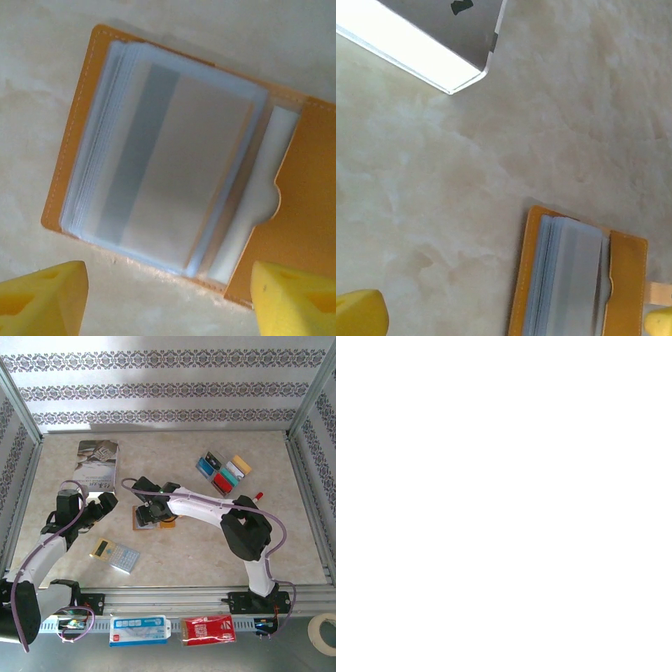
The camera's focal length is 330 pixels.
fingertip advance needed to reach the book at (411, 2) (inches) = 3.7
the book at (411, 2) L-R distance from jaws (inches; positive means right) = -2.4
